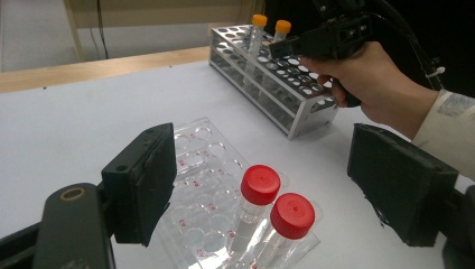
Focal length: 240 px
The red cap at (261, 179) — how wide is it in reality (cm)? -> 2.0 cm
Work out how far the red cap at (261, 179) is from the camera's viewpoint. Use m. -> 0.132 m
